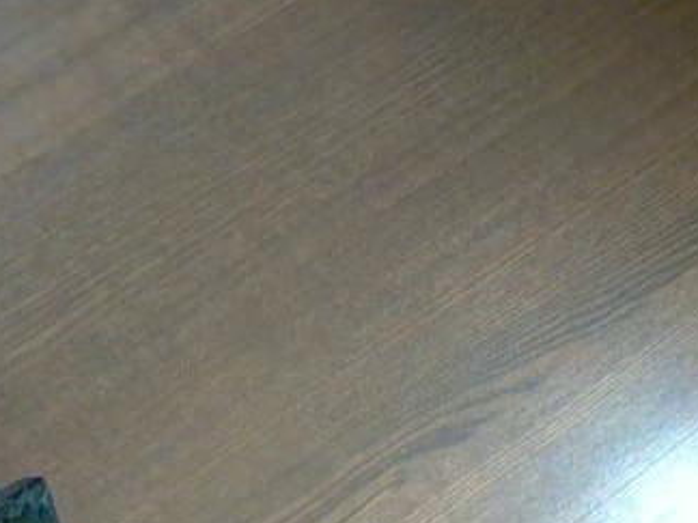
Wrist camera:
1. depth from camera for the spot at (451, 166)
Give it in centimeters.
41.8
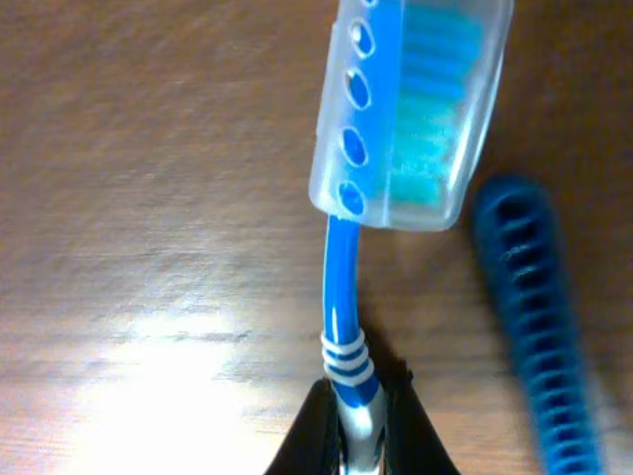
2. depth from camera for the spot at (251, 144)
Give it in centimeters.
8.4
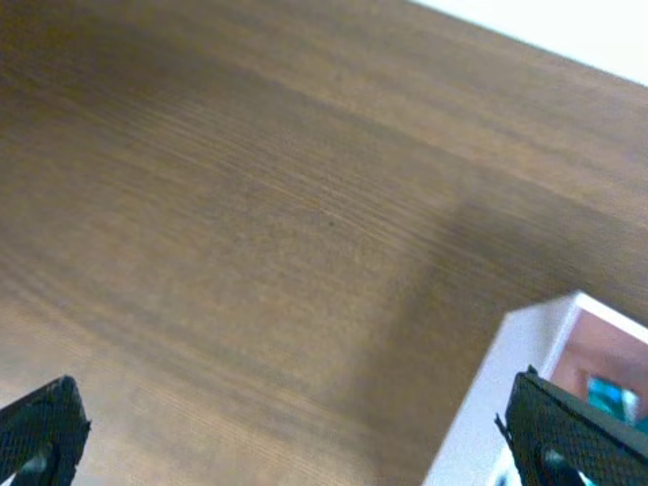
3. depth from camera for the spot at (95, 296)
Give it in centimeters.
34.0
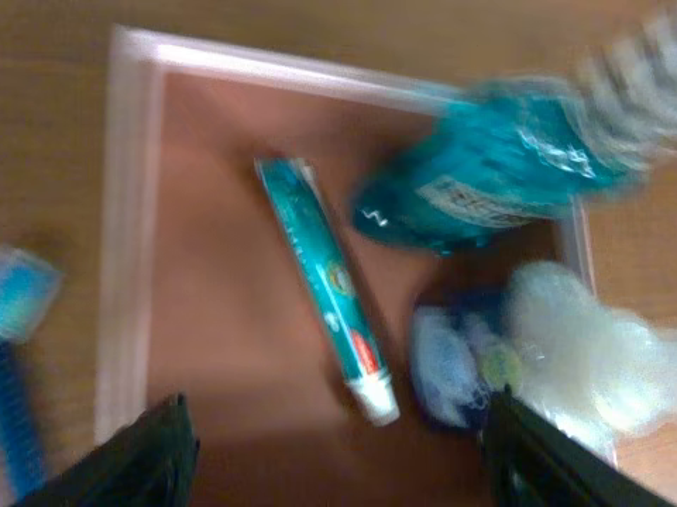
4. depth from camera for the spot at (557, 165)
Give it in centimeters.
15.5
